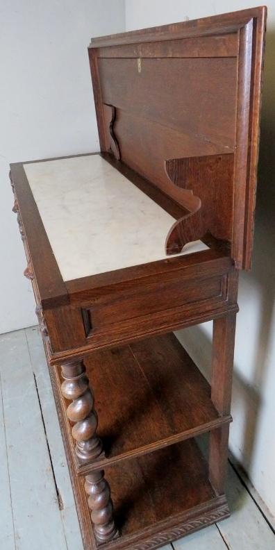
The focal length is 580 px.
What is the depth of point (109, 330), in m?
1.528
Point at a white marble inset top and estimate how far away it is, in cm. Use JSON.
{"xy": [97, 217], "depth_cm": 181.9}
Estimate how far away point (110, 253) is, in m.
1.589
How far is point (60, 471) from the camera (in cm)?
238.8
